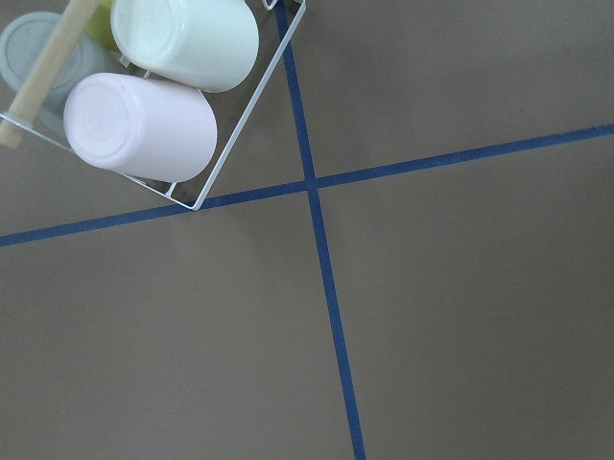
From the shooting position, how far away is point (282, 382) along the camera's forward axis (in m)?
0.413

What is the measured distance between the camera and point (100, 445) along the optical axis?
0.419 metres

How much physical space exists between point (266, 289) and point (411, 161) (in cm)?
18.2

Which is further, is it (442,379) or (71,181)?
(71,181)

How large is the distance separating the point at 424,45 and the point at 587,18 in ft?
0.509

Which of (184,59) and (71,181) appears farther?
(71,181)

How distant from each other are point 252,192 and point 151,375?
19.8cm

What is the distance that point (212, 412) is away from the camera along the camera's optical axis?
16.33 inches

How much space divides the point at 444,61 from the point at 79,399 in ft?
1.552

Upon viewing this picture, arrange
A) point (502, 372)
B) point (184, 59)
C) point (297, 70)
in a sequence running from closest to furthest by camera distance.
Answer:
point (184, 59) < point (502, 372) < point (297, 70)

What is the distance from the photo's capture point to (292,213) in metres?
0.423

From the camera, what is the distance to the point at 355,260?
416 mm

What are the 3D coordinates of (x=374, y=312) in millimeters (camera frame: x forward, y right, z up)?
(412, 62, -74)

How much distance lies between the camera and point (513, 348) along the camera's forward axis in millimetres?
403

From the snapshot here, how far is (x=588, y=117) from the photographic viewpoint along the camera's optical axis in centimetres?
41.3

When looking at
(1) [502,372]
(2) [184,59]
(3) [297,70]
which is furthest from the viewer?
(3) [297,70]

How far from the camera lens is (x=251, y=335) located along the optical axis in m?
0.417

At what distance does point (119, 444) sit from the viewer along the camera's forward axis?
0.418 m

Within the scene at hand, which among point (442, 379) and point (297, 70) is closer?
point (442, 379)

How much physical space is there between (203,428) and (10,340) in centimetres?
20.8

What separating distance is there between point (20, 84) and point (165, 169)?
0.098m

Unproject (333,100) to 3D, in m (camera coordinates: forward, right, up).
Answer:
(0.428, 0.025, 0.127)

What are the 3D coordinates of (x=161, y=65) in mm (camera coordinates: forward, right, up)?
(283, -92, 106)
